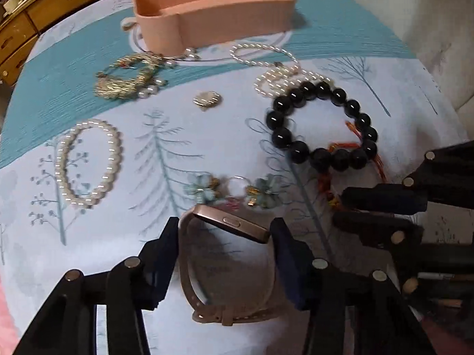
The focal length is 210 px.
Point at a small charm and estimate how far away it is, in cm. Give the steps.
Location: (207, 99)
Opposite edges: (194, 103), (221, 95)
Apparent span = √((221 − 194)² + (103 − 95)²) = 28 px
Real span ≈ 2.3 cm
Depth = focal length × real span ÷ apparent span = 210 × 2.3 ÷ 28 = 17.2 cm
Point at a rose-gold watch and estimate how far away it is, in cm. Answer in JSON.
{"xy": [229, 224], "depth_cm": 11.1}
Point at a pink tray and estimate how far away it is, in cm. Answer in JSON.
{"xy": [214, 11], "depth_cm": 15.3}
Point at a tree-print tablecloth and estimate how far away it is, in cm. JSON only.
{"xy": [163, 150], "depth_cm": 15.0}
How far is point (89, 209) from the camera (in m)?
0.135
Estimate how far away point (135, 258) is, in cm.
8.0
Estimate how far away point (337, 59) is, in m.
0.186
